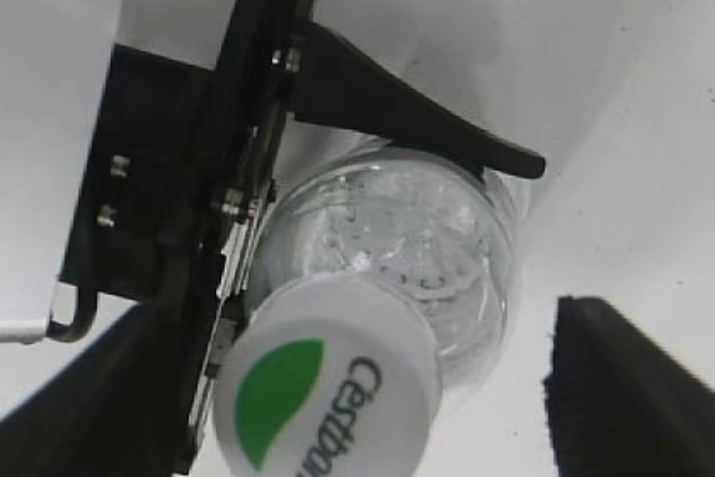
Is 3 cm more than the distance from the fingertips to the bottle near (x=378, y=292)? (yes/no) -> Yes.
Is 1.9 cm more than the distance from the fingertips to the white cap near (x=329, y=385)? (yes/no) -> Yes.
